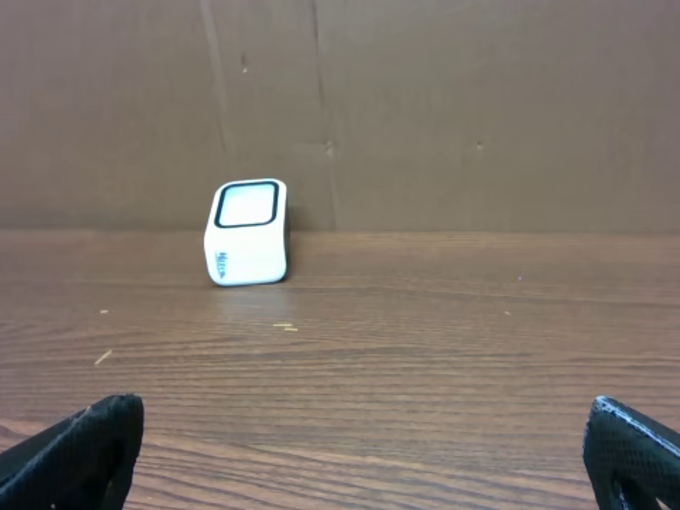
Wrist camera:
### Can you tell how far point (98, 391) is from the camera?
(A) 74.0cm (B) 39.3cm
(B)

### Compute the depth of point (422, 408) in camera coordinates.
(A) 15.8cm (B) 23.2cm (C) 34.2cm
(C)

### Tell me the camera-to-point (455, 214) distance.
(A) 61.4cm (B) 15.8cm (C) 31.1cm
(A)

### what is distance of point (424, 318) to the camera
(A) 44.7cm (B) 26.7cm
(A)

